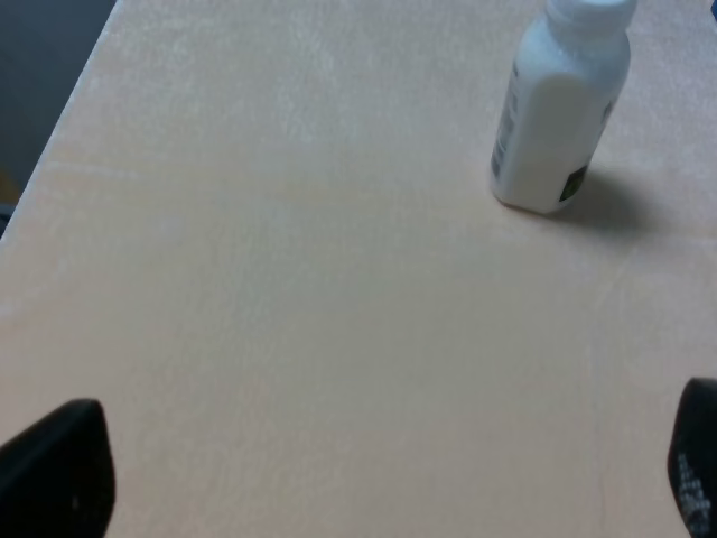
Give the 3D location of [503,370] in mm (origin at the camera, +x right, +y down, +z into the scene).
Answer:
(71, 50, 347)

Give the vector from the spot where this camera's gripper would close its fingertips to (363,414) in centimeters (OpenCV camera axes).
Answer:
(-0.4, 3.9, 20.9)

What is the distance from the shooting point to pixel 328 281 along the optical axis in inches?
15.05

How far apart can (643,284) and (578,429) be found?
10.1cm

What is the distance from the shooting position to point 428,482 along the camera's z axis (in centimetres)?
31.2

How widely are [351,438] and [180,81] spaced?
0.301m

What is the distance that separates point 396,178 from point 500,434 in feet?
0.585

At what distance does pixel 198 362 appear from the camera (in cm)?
35.1

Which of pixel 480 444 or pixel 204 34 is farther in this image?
pixel 204 34

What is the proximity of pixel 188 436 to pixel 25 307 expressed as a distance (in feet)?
0.414

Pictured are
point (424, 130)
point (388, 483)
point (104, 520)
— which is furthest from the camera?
point (424, 130)

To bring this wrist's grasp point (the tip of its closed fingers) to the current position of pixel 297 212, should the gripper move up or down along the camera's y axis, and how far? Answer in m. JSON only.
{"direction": "up", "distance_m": 0.067}

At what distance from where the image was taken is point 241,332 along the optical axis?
0.362 metres

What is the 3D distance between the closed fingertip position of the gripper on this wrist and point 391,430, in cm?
20.9

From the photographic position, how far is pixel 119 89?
0.488 metres

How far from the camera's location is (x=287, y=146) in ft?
1.477

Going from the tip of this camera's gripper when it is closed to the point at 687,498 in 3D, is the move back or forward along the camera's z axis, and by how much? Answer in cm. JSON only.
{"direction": "back", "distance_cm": 2.9}

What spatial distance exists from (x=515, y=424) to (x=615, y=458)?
0.223 metres

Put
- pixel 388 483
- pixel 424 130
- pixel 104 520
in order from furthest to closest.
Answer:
pixel 424 130, pixel 388 483, pixel 104 520

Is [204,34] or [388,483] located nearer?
[388,483]

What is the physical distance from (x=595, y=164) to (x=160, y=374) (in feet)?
0.962

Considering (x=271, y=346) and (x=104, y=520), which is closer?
(x=104, y=520)

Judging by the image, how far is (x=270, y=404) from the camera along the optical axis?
0.337m

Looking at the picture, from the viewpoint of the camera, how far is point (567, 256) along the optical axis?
0.392 metres

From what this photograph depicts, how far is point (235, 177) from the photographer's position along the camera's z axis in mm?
433

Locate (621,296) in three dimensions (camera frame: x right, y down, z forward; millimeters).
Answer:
(140, 13, 375)

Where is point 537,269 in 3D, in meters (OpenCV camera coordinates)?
(0.098, -0.002, 0.386)
